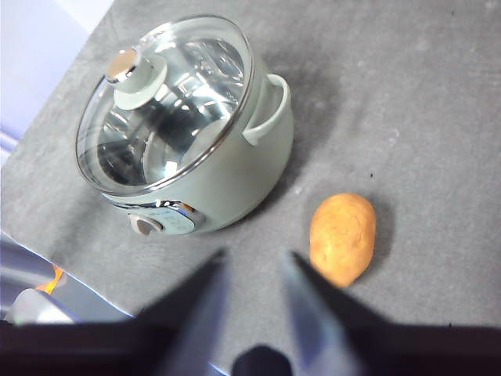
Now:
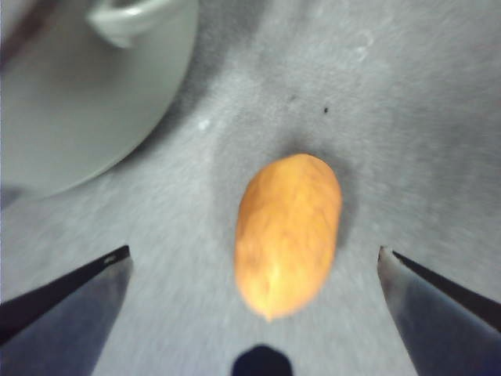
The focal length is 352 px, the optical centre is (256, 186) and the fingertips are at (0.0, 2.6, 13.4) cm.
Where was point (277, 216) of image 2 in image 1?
[329, 220]
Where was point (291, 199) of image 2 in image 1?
[337, 211]
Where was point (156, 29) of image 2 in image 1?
[269, 133]
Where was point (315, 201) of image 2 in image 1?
[351, 211]
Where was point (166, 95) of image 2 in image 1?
[276, 172]
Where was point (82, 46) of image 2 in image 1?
[237, 147]
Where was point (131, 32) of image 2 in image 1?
[257, 136]
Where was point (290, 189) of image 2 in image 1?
[337, 206]
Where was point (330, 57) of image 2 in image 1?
[373, 146]
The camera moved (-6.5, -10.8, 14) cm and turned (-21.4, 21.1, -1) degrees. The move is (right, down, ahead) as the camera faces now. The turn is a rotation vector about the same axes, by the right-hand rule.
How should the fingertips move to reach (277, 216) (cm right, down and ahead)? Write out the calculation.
Match in image 1: (329, 220)
Lens distortion: small
Corrected for the turn = (329, 220) rotated by (21.4, -21.1, 1) degrees = (197, 85)
Shift in y = 85 − 216 = -131 px
Pixels from centre = 85 − 186 = -101 px
Depth = (focal length × move down − pixels from centre × move ahead) ÷ shift = (352 × (-10.8) − (-101) × 14) ÷ (-131) = (-3801.6 − (-1414)) ÷ (-131) = -2387.6 ÷ (-131) = 18.2 cm
Right of the camera = (x − centre x) × depth ÷ focal length = (277 − 256) × 18.2 ÷ 352 = 1.1 cm
Down from the camera = (y − centre y) × depth ÷ focal length = (216 − 186) × 18.2 ÷ 352 = 1.6 cm
From the fingertips = (right, down, depth) − fingertips = (1.1, 1.6, 18.2) − (0.0, 2.6, 13.4) = (1.1, -1.0, 4.8) cm
Between the fingers? no
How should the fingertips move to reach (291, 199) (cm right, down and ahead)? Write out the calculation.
Match in image 1: (337, 211)
Lens distortion: small
Corrected for the turn = (337, 211) rotated by (21.4, -21.1, 1) degrees = (205, 76)
Shift in y = 76 − 199 = -123 px
Pixels from centre = 76 − 186 = -110 px
Depth = (focal length × move down − pixels from centre × move ahead) ÷ shift = (352 × (-10.8) − (-110) × 14) ÷ (-123) = (-3801.6 − (-1540)) ÷ (-123) = -2261.6 ÷ (-123) = 18.4 cm
Right of the camera = (x − centre x) × depth ÷ focal length = (291 − 256) × 18.4 ÷ 352 = 1.8 cm
Down from the camera = (y − centre y) × depth ÷ focal length = (199 − 186) × 18.4 ÷ 352 = 0.7 cm
From the fingertips = (right, down, depth) − fingertips = (1.8, 0.7, 18.4) − (0.0, 2.6, 13.4) = (1.8, -1.9, 5.0) cm
Between the fingers? no
